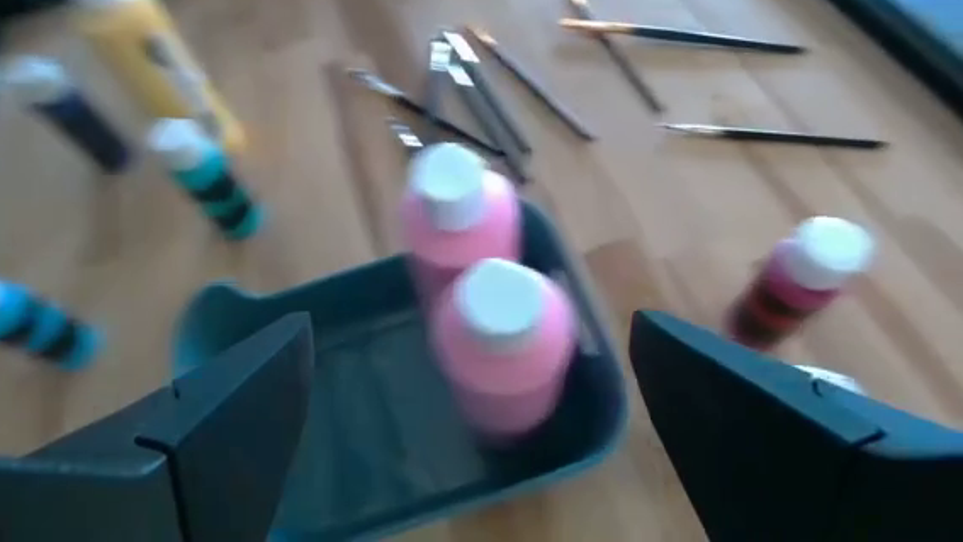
From the lens, the pink bottle at x=462, y=211 is about 20.0 cm away.
The real width of the white cap at x=447, y=170 is roughly 2.6 cm.
Measured from the camera, the white cap at x=447, y=170 is 20.0 cm away.
